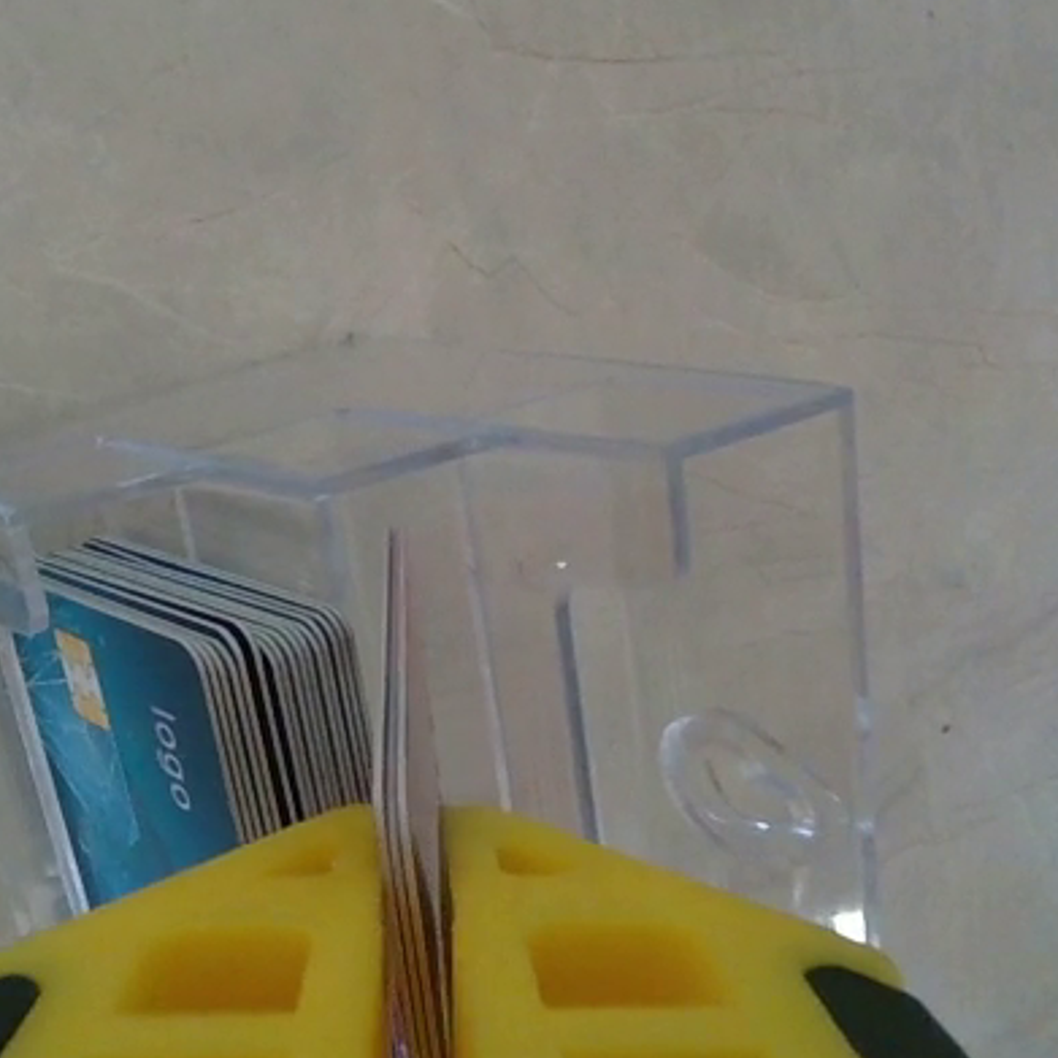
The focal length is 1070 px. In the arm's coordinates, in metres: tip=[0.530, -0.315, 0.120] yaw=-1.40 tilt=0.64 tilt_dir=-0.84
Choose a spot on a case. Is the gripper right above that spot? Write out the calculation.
Case: pixel (631, 534)
Spot straight below the gripper: (292, 761)
Gap right in the picture ≈ 0.109 m
Gap up in the picture ≈ 0.001 m
Picture right, in the arm's axes = (cos(yaw), sin(yaw)) = (cos(-1.40), sin(-1.40)) = (0.170, -0.985)
Picture up, in the arm's axes = (-sin(yaw), cos(yaw)) = (0.985, 0.170)
Move = gap right × picture right + gap up × picture up = 0.109 × (0.170, -0.985) + 0.001 × (0.985, 0.170) = (0.020, -0.107) m
Goal = tip + move = (0.530, -0.315) + (0.020, -0.107) = (0.550, -0.422) m
Length of the move = √(0.020² + (-0.107)²) = 0.109 m
Lined up (within 0.02 m)? 0.109 ≥ 0.02, so no
